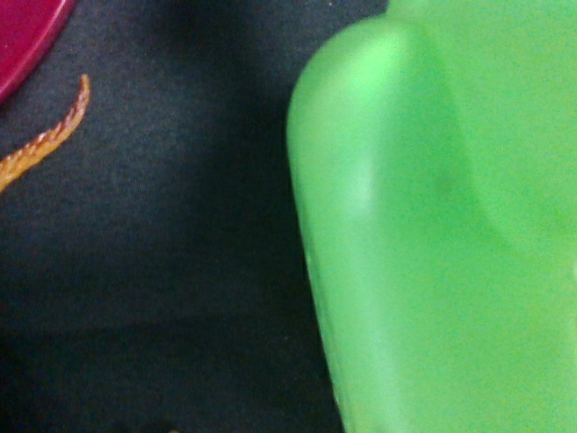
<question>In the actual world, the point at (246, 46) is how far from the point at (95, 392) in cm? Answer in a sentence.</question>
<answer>The point at (246, 46) and the point at (95, 392) are 10.5 cm apart.</answer>
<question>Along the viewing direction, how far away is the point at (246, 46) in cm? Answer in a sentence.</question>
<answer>From the look of it, the point at (246, 46) is 15.3 cm from the camera.</answer>
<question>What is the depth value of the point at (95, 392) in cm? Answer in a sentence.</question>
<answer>The point at (95, 392) has a depth from the camera of 15.4 cm.</answer>
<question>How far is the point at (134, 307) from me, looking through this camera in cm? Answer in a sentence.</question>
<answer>The photo places the point at (134, 307) at a depth of 15.4 cm.</answer>
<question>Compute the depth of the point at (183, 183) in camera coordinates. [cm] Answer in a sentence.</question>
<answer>From the lens, the point at (183, 183) is about 15.3 cm away.</answer>
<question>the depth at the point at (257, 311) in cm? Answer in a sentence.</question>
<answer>From the viewpoint of this photo, the point at (257, 311) is 15.3 cm away.</answer>
